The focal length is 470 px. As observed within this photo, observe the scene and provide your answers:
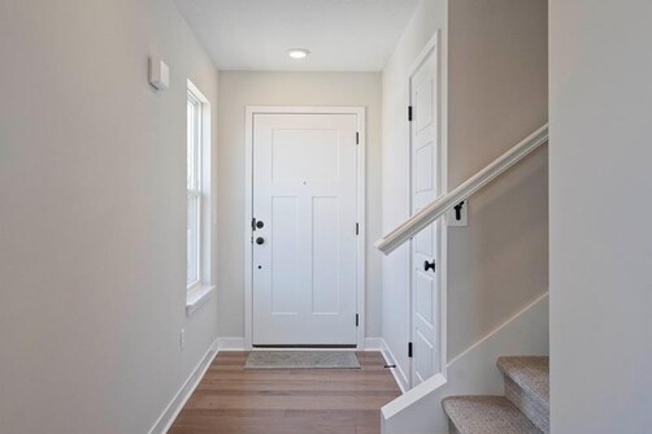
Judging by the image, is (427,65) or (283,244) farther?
(283,244)

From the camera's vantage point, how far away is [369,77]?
4.03 m

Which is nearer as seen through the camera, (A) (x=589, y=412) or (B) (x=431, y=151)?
(A) (x=589, y=412)

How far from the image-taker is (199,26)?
2.94 metres

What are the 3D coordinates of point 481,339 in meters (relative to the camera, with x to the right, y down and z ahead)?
(0.68, 0.54, 2.12)

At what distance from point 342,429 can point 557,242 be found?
1787mm

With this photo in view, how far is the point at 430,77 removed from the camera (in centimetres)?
245

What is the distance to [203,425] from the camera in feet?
8.50

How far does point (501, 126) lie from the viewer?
7.08 feet

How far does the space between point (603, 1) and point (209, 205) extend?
10.3 ft

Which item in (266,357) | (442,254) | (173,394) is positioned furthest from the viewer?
(266,357)

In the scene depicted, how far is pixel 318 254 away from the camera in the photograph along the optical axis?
405cm

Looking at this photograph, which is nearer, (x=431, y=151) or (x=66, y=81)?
(x=66, y=81)

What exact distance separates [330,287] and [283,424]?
157cm

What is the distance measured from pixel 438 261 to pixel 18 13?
1831mm

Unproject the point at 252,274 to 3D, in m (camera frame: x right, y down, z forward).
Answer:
(-0.62, 0.49, 4.01)

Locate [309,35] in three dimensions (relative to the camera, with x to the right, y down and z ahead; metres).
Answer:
(-0.11, -1.21, 3.14)

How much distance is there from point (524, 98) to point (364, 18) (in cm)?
117

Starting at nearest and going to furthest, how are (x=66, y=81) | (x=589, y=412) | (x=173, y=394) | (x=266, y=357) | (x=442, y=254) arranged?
(x=589, y=412)
(x=66, y=81)
(x=442, y=254)
(x=173, y=394)
(x=266, y=357)

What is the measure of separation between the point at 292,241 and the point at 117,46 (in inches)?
96.4

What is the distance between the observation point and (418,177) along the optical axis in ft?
8.94

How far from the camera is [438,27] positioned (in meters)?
2.28

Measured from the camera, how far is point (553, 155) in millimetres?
1225
